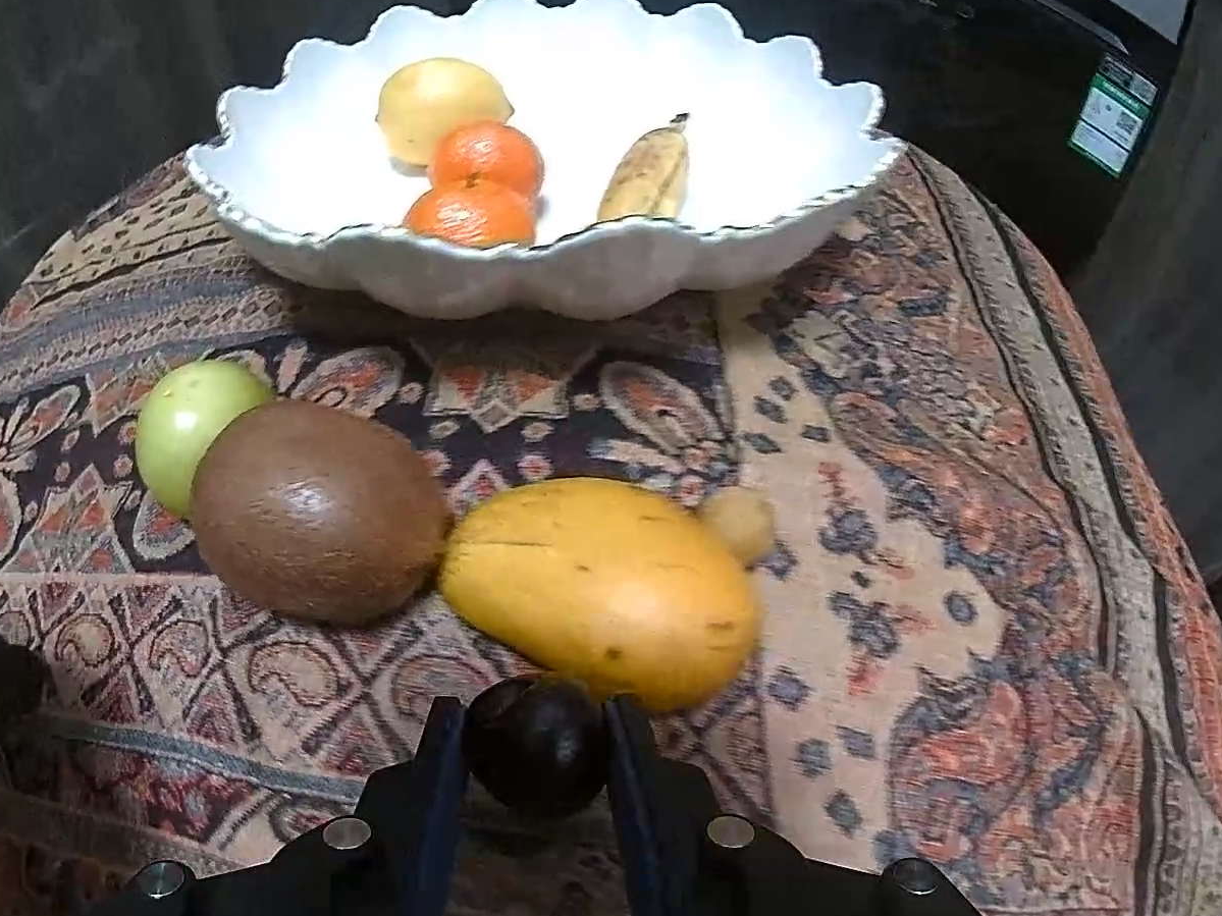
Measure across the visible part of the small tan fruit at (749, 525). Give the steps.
Actual size ≈ 2.1 cm
Edge pixels: (717, 492), (773, 549)
Size in pixels = sqrt((773 - 717)^2 + (549 - 492)^2) = 80 px
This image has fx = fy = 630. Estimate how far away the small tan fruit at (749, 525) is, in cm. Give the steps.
Distance from the camera = focal length * actual size / size in pixels = 630 * 2.1 / 80 = 16.5 cm
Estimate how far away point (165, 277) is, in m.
0.242
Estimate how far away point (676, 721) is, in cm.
14.3
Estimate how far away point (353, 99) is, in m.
0.248
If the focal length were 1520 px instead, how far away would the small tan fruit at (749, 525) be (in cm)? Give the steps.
Distance from the camera = focal length * actual size / size in pixels = 1520 * 2.1 / 80 = 39.9 cm
